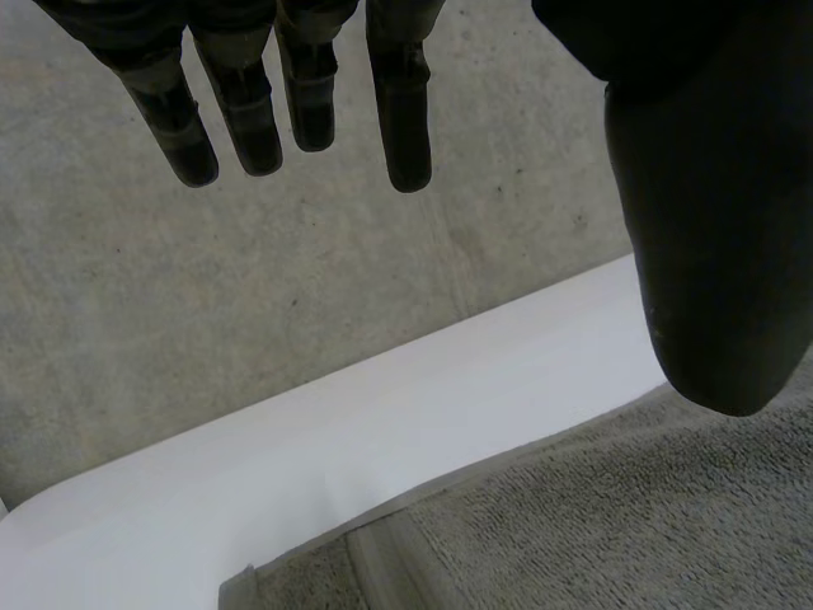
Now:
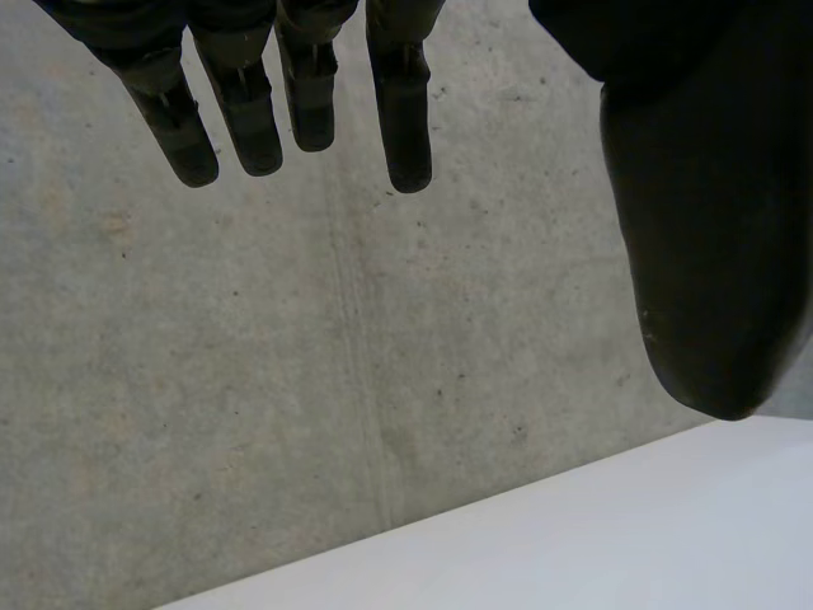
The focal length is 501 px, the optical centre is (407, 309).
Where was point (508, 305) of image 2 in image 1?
[561, 93]
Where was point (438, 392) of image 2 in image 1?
[498, 188]
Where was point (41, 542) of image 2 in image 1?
[175, 348]
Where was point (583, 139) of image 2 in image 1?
out of view
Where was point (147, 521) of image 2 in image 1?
[257, 326]
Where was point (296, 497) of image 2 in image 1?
[380, 296]
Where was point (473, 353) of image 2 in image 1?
[529, 147]
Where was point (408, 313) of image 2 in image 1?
[461, 111]
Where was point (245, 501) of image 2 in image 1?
[336, 303]
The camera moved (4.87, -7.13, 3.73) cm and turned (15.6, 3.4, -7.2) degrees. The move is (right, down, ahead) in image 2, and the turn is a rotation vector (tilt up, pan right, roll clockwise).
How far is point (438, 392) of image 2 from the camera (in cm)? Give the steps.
Match in image 1: (498, 188)
Lens distortion: small
Without the rotation = (498, 188) rotated by (-15.6, -3.4, 7.2) degrees = (471, 337)
Shift in y = 337 - 392 = -55 px
Pixels from centre = 337 - 309 = 28 px
Depth = (focal length * move down - pixels from centre * move ahead) / shift = (501 * (-7.13) - 28 * 3.73) / (-55) = (-3572.13 - 104.44) / (-55) = -3676.57 / (-55) = 66.8 cm
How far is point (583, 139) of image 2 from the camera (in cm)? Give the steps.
Match in image 1: out of view, so can't triangulate
Depth ≈ 80.2 cm
